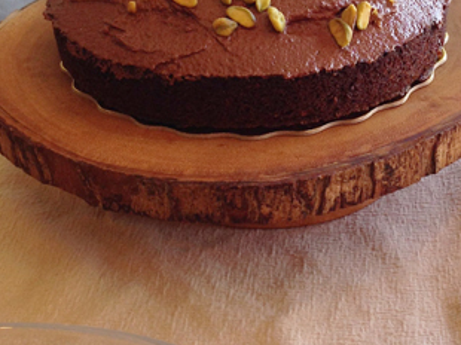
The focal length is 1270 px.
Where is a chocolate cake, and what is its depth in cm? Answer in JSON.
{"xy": [247, 15], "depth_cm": 79.1}
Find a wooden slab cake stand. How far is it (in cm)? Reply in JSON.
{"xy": [229, 161], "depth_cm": 75.4}
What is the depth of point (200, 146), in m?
0.768
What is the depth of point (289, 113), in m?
0.784
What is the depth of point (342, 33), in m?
0.795
